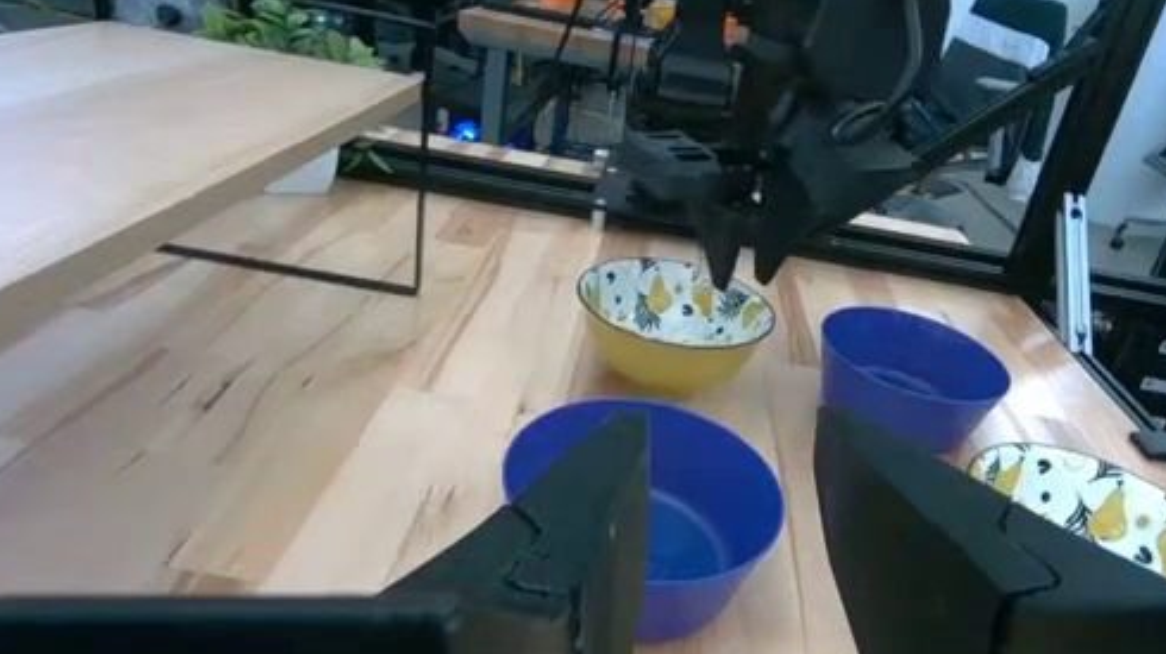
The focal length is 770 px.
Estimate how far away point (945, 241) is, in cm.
82.8
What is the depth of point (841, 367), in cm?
48.1
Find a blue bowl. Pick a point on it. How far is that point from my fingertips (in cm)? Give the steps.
Where the fingertips would meet: at (740, 447), depth ≈ 11.0 cm
Blue bowl: at (888, 353), depth ≈ 55.7 cm
Ahead = object depth − fingertip depth = 55.7 − 11.0 = 44.7 cm
Right of the fingertips ≈ 14.9 cm
Down from the fingertips ≈ 1.0 cm
Total distance = √(ahead² + right² + down²) = √(44.7² + 14.9² + 1.0²) = 47.1 cm
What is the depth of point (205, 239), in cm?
57.5
